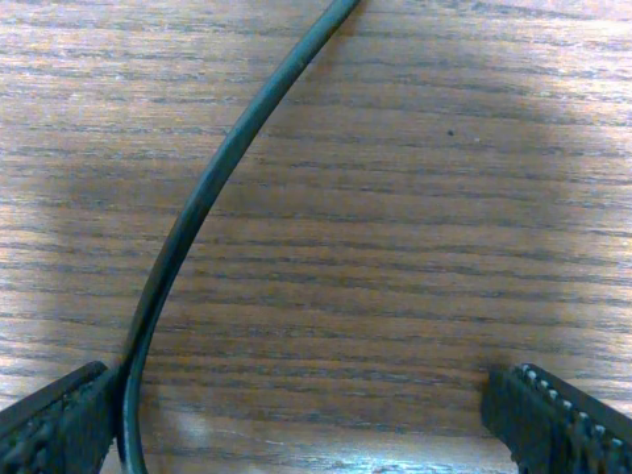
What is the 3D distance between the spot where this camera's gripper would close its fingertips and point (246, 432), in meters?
0.018

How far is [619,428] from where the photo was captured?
6.8 centimetres

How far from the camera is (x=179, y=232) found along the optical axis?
98 mm

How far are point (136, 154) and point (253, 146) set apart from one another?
0.027 metres

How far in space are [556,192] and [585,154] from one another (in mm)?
11

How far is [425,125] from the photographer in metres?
0.099

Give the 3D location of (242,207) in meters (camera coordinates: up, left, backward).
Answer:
(0.007, 0.017, -0.099)

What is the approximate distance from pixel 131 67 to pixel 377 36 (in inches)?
2.28

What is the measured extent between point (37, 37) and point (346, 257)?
0.292ft

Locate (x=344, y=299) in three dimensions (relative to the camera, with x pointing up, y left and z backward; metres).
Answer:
(-0.014, -0.006, -0.098)

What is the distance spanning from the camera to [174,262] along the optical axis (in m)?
0.098

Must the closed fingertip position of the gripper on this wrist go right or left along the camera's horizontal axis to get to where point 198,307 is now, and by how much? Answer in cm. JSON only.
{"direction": "left", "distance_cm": 2.6}

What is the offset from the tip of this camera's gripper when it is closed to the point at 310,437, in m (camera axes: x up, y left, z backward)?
(-0.012, 0.000, -0.003)

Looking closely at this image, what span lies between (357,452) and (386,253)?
4.6 centimetres

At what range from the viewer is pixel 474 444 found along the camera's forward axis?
98 millimetres

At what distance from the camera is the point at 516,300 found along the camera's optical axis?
9.8 centimetres

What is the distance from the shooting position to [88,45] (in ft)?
0.325

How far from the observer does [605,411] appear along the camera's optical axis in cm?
7.2

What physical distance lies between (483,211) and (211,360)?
0.071 m

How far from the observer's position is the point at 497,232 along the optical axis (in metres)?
0.098

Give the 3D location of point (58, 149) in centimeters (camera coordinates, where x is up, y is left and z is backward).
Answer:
(2.0, 6.0, -9.9)
